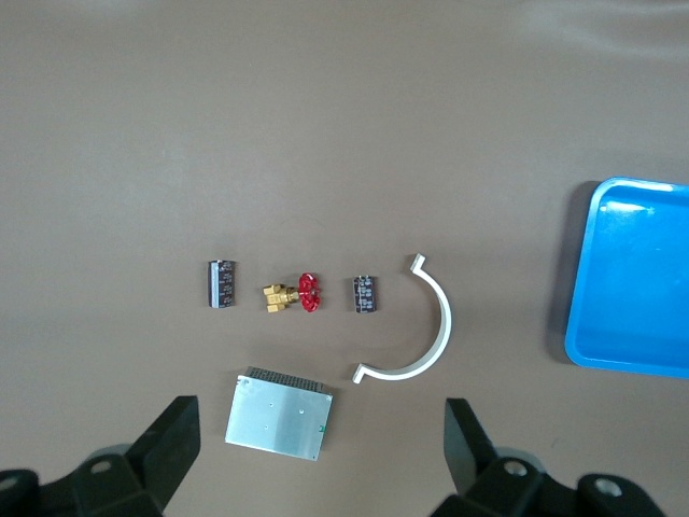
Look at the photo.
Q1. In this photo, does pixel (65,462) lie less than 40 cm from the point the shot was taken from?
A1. no

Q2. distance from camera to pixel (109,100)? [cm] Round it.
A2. 55

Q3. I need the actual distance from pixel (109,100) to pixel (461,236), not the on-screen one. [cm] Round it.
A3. 51

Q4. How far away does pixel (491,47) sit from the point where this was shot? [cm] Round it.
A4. 56

